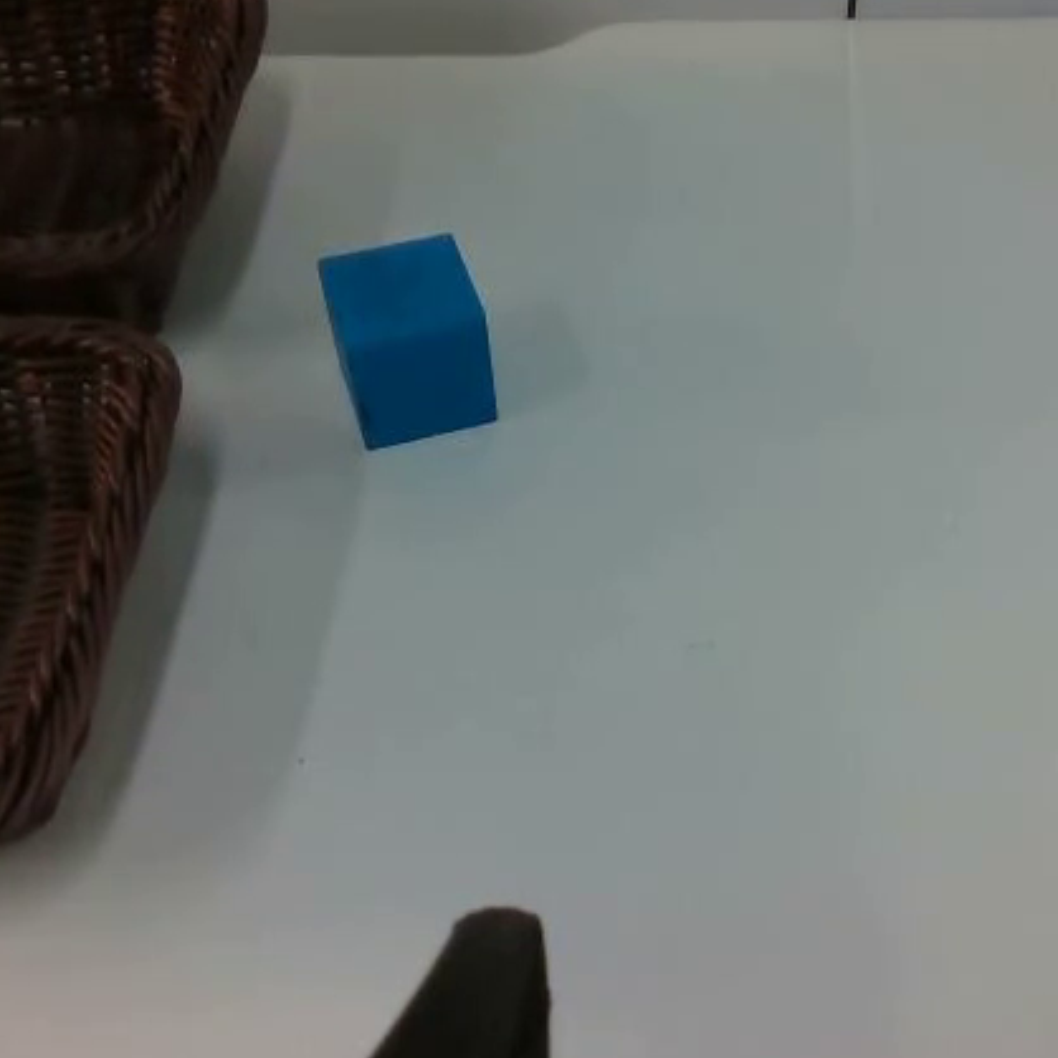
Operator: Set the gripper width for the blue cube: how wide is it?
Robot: 49mm
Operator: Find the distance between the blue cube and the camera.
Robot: 523mm
